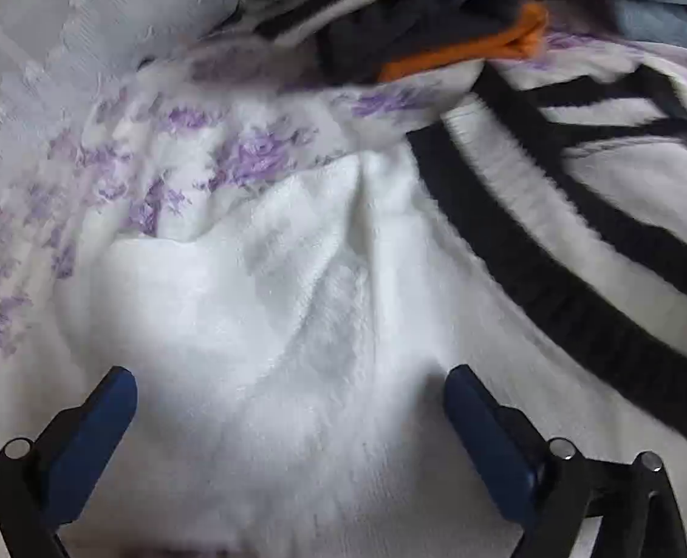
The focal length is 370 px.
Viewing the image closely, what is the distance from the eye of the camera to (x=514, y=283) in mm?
122

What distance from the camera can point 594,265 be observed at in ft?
0.373

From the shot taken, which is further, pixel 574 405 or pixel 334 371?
pixel 334 371

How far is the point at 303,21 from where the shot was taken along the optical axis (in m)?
0.191

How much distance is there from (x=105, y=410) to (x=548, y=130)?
19.7cm

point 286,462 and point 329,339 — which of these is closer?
point 286,462

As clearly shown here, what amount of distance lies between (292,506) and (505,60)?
0.269 m

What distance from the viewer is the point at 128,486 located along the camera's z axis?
11.1 centimetres

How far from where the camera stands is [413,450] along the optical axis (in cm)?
10.3

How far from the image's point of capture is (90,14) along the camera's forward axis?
0.364m

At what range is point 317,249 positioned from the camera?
0.154 m

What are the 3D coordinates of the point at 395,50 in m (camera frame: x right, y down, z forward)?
(0.037, -0.143, 0.205)

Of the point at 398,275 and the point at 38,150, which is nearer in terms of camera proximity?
the point at 398,275

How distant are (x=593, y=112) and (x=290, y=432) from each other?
0.205 m

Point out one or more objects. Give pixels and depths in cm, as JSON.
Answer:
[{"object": "white sweater", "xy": [294, 306], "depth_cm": 14.3}]

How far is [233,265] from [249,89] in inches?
7.25

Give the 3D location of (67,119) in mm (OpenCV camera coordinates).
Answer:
(-439, -263, 446)

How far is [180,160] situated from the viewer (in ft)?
0.738
